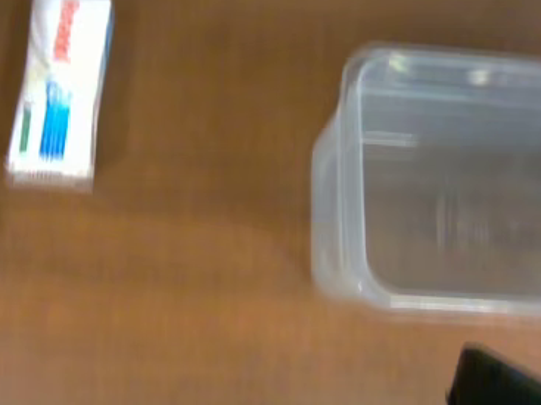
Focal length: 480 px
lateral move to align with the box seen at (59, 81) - Left by 4.0 in.
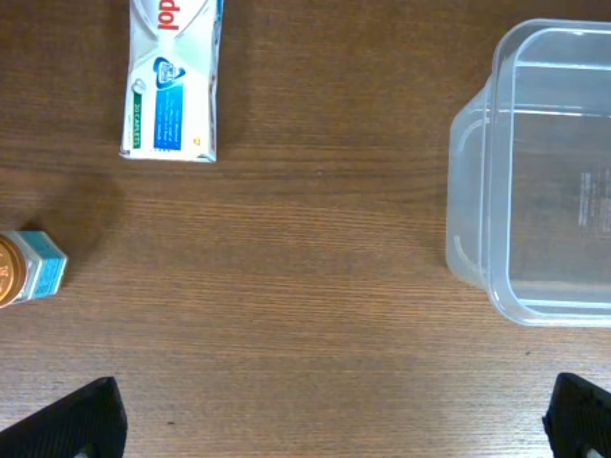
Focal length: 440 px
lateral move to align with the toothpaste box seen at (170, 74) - Left by 3.7 in.
